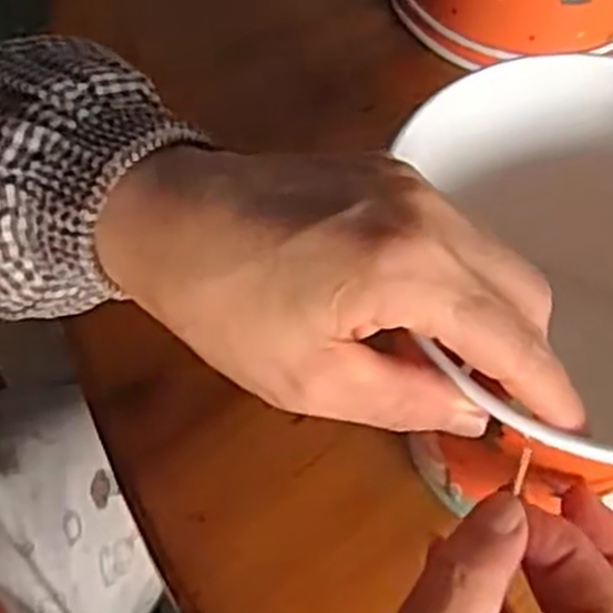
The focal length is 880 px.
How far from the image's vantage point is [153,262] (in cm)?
23.0

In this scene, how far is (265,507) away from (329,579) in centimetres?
3.8

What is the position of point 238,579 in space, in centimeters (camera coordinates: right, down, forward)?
(-2.4, 10.2, 35.9)

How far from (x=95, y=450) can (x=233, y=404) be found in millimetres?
232

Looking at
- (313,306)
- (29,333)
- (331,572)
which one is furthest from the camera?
(29,333)

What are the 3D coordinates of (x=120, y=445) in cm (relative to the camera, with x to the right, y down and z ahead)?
(-7.4, 5.5, 38.4)

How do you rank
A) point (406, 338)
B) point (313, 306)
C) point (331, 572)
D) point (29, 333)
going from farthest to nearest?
point (29, 333) > point (331, 572) > point (406, 338) > point (313, 306)

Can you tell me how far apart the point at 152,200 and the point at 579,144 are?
191mm

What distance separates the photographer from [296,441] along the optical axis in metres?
0.387

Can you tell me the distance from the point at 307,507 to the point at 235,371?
15.3 centimetres

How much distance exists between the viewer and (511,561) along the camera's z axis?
0.785 ft

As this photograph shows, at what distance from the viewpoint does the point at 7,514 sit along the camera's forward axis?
1.855ft

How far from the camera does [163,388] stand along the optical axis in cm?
39.3

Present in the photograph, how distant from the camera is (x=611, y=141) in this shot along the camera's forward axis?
1.110ft

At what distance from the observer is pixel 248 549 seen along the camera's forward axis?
366mm

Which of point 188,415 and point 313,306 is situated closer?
point 313,306

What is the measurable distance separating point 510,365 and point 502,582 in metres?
0.057

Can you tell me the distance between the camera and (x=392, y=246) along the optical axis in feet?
0.707

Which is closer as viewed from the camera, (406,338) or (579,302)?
(406,338)

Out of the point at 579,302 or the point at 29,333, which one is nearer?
the point at 579,302

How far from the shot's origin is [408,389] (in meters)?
0.245

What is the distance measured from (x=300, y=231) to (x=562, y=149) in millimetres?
170

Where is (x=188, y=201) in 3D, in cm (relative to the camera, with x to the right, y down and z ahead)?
(-3.0, -2.8, 23.1)
